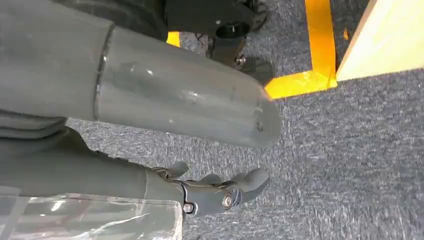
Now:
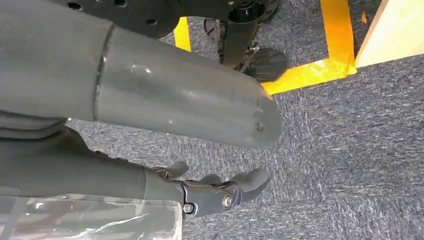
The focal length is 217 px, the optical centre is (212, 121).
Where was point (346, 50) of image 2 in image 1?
[328, 64]
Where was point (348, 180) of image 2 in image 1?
[325, 187]
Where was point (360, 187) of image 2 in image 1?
[336, 194]
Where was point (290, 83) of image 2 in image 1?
[275, 92]
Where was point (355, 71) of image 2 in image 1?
[336, 84]
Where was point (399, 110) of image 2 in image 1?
[374, 123]
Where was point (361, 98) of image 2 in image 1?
[340, 110]
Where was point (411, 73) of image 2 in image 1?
[385, 89]
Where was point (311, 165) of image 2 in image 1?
[292, 172]
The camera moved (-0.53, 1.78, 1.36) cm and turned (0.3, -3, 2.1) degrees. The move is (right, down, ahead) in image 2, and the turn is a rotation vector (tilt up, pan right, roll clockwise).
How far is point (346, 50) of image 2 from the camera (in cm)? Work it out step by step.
In image 1: (328, 64)
Lens distortion: small
Without the rotation = (328, 64) rotated by (-0.3, 3, -2.1) degrees = (341, 59)
Shift in y = 59 - 50 = 9 px, too small to triangulate
Estimated depth ≈ 53.5 cm
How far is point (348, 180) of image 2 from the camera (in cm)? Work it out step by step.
In image 1: (325, 187)
Lens distortion: small
Without the rotation = (325, 187) rotated by (-0.3, 3, -2.1) degrees = (343, 186)
Shift in y = 186 - 180 = 6 px, too small to triangulate
Estimated depth ≈ 52.7 cm
